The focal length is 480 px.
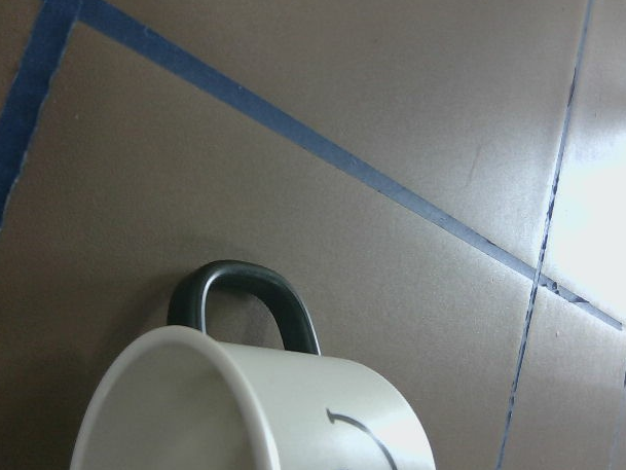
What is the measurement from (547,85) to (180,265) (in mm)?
357

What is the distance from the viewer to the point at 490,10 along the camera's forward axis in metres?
0.326

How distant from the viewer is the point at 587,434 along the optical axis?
566 millimetres

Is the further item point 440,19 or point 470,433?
point 470,433

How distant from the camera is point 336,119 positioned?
0.232 meters

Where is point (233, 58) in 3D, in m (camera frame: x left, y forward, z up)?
(0.031, 0.189, 0.070)

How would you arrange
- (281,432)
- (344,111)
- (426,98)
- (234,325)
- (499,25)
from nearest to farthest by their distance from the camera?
(281,432)
(234,325)
(344,111)
(426,98)
(499,25)

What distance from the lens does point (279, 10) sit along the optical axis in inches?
7.98

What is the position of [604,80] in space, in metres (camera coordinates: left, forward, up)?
(-0.305, 0.501, 0.161)

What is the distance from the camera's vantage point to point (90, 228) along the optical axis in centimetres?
15.6

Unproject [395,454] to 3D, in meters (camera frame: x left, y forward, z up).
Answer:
(-0.026, 0.151, -0.070)

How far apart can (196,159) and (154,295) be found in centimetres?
5.3

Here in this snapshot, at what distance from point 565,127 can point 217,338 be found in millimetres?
386

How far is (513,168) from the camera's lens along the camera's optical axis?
0.368m

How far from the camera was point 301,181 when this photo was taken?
0.219 m

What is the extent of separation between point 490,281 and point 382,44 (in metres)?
0.197

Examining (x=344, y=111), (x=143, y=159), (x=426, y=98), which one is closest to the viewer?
(x=143, y=159)

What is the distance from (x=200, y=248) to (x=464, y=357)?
0.758 feet

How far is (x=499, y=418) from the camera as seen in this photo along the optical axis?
1.273 feet

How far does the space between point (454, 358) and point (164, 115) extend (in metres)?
0.255

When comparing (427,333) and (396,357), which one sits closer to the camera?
(396,357)

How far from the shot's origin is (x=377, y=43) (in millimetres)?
248

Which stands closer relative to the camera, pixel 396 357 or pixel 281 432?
pixel 281 432
